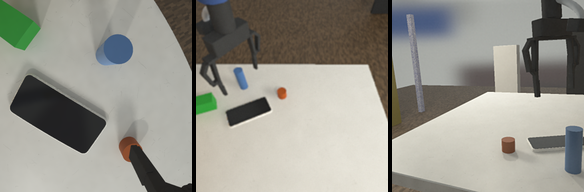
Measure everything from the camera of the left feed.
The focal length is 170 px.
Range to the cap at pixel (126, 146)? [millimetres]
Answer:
247 mm.
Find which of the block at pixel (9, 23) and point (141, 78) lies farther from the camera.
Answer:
Point (141, 78).
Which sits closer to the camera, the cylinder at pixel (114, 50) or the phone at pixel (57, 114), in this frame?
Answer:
The cylinder.
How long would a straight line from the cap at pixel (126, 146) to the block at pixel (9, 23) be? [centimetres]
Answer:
23.6 cm.
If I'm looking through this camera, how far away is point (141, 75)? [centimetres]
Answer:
26.1 cm.
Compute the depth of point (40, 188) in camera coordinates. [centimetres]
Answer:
27.7 cm.
